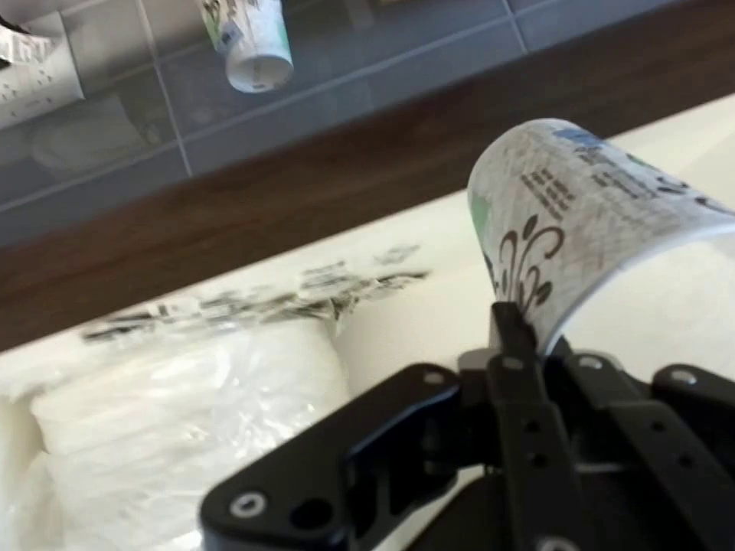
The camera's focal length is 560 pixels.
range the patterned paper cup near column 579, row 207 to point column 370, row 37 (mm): 549
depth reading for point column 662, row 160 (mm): 356
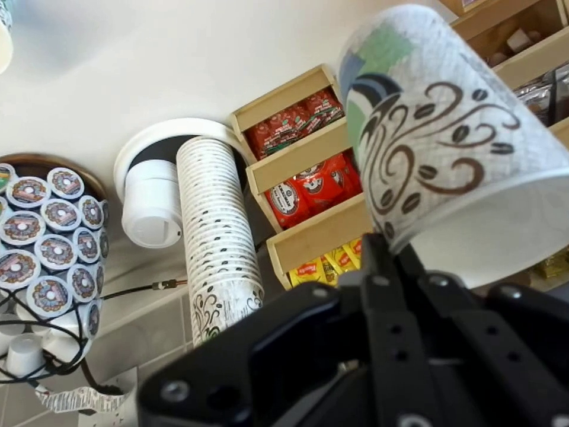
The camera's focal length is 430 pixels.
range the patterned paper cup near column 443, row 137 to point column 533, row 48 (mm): 541
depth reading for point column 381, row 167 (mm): 153
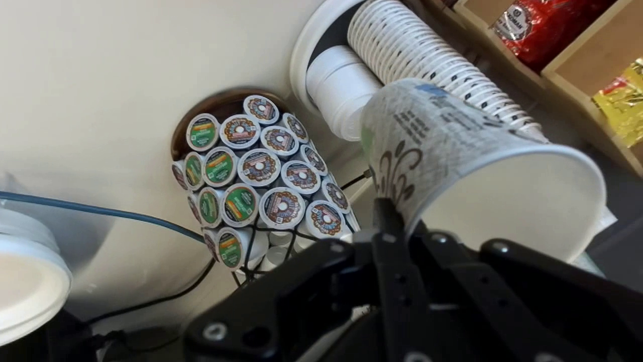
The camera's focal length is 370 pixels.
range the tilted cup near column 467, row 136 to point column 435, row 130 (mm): 15
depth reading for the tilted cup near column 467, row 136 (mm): 141
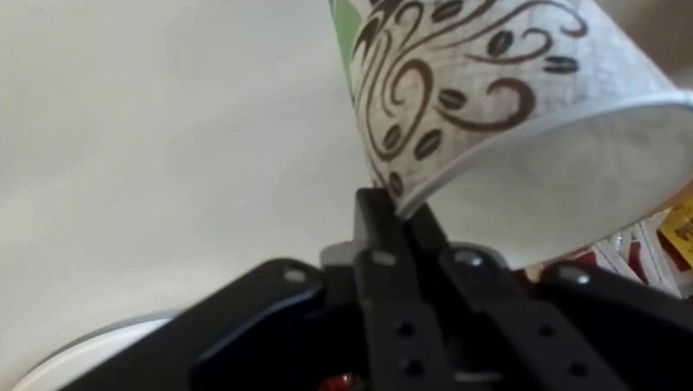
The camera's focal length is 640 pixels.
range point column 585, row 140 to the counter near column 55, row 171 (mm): 237
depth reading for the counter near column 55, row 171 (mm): 297
